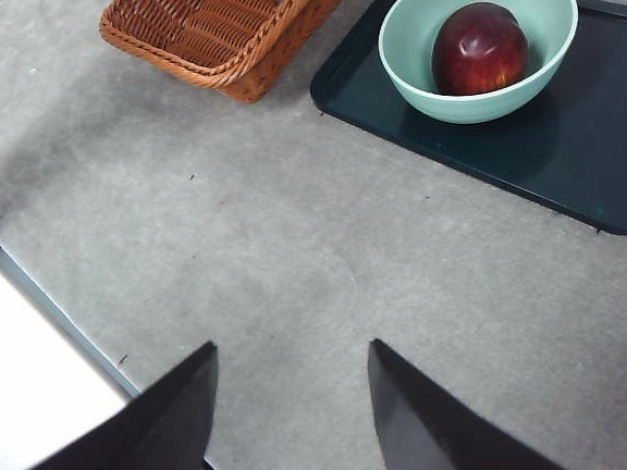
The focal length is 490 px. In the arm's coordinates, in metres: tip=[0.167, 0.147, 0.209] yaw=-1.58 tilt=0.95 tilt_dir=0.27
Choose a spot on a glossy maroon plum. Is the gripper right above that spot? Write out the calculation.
Glossy maroon plum: pixel (481, 47)
Where the gripper would land: (412, 451)
Error right in the picture ~ 0.079 m
Error up in the picture ~ 0.220 m
Picture right, in the arm's axes = (cos(yaw), sin(yaw)) = (cos(-1.58), sin(-1.58)) = (-0.009, -1.000)
Picture up, in the arm's axes = (-sin(yaw), cos(yaw)) = (1.000, -0.009)
Move = error right * picture right + error up * picture up = 0.079 * (-0.009, -1.000) + 0.220 * (1.000, -0.009) = (0.219, -0.081) m
Goal = tip + move = (0.167, 0.147) + (0.219, -0.081) = (0.386, 0.066) m
Length of the move = sqrt(0.219**2 + (-0.081)**2) = 0.233 m
Lined up (within 0.02 m)? 0.233 >= 0.02, so no
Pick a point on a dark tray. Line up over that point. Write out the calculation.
Dark tray: pixel (558, 152)
Where the gripper would land: (412, 451)
Error right in the picture ~ 0.116 m
Error up in the picture ~ 0.174 m
Picture right, in the arm's axes = (cos(yaw), sin(yaw)) = (cos(-1.58), sin(-1.58)) = (-0.009, -1.000)
Picture up, in the arm's axes = (-sin(yaw), cos(yaw)) = (1.000, -0.009)
Move = error right * picture right + error up * picture up = 0.116 * (-0.009, -1.000) + 0.174 * (1.000, -0.009) = (0.173, -0.118) m
Goal = tip + move = (0.167, 0.147) + (0.173, -0.118) = (0.340, 0.029) m
Length of the move = sqrt(0.173**2 + (-0.118)**2) = 0.209 m
Already lined up (within 0.02 m)? 0.209 >= 0.02, so no
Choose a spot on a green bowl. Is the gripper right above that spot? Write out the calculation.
Green bowl: pixel (541, 3)
Where the gripper would land: (412, 451)
Error right in the picture ~ 0.124 m
Error up in the picture ~ 0.259 m
Picture right, in the arm's axes = (cos(yaw), sin(yaw)) = (cos(-1.58), sin(-1.58)) = (-0.009, -1.000)
Picture up, in the arm's axes = (-sin(yaw), cos(yaw)) = (1.000, -0.009)
Move = error right * picture right + error up * picture up = 0.124 * (-0.009, -1.000) + 0.259 * (1.000, -0.009) = (0.258, -0.126) m
Goal = tip + move = (0.167, 0.147) + (0.258, -0.126) = (0.425, 0.021) m
Length of the move = sqrt(0.258**2 + (-0.126)**2) = 0.287 m
Lined up (within 0.02 m)? 0.287 >= 0.02, so no
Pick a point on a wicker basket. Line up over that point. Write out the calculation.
Wicker basket: pixel (214, 33)
Where the gripper would land: (412, 451)
Error right in the picture ~ -0.138 m
Error up in the picture ~ 0.378 m
Picture right, in the arm's axes = (cos(yaw), sin(yaw)) = (cos(-1.58), sin(-1.58)) = (-0.009, -1.000)
Picture up, in the arm's axes = (-sin(yaw), cos(yaw)) = (1.000, -0.009)
Move = error right * picture right + error up * picture up = -0.138 * (-0.009, -1.000) + 0.378 * (1.000, -0.009) = (0.379, 0.135) m
Goal = tip + move = (0.167, 0.147) + (0.379, 0.135) = (0.546, 0.282) m
Length of the move = sqrt(0.379**2 + 0.135**2) = 0.402 m
Already lined up (within 0.02 m)? 0.402 >= 0.02, so no
